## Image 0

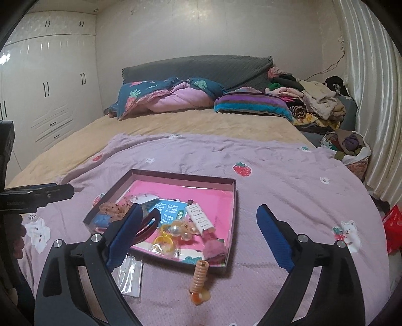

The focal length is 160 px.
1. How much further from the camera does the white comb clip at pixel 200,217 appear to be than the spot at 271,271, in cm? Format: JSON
{"result_cm": 8.0}
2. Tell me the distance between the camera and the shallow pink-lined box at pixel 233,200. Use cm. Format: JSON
{"result_cm": 31.2}
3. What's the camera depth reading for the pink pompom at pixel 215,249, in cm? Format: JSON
{"result_cm": 21.6}
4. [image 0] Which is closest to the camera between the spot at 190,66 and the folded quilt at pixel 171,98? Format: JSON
{"result": "folded quilt at pixel 171,98"}
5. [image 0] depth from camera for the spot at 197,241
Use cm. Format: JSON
{"result_cm": 26.3}
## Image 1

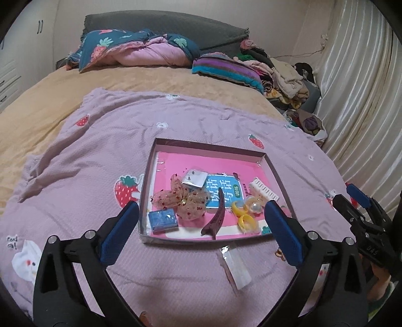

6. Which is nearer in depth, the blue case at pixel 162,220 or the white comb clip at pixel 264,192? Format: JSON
{"result": "blue case"}
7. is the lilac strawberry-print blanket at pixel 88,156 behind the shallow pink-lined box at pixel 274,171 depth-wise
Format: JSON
{"result": false}
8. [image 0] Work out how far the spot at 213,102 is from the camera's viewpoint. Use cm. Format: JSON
{"result_cm": 125.8}
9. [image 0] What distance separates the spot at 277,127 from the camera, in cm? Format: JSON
{"result_cm": 82.4}
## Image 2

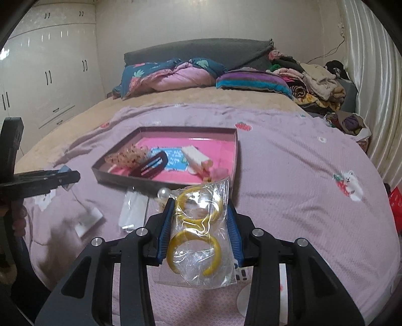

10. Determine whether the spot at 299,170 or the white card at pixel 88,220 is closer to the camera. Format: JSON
{"result": "white card at pixel 88,220"}
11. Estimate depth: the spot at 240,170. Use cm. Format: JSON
{"result_cm": 30.3}
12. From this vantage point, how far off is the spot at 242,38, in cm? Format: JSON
{"result_cm": 155.0}
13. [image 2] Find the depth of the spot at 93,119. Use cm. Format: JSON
{"result_cm": 80.8}
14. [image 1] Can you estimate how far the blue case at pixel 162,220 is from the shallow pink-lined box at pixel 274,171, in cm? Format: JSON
{"result_cm": 29.7}
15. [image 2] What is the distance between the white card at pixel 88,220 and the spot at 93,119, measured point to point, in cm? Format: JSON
{"result_cm": 87.0}
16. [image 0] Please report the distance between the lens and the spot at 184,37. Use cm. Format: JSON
{"result_cm": 165.9}
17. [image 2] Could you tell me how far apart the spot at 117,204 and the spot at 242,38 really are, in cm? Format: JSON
{"result_cm": 237.0}
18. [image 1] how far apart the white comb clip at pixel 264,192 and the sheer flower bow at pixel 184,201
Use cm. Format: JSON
{"result_cm": 16.3}
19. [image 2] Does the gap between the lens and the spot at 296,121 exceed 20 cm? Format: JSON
{"result": true}
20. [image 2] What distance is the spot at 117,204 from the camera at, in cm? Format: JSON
{"result_cm": 25.0}
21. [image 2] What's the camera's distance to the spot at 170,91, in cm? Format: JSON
{"result_cm": 119.5}
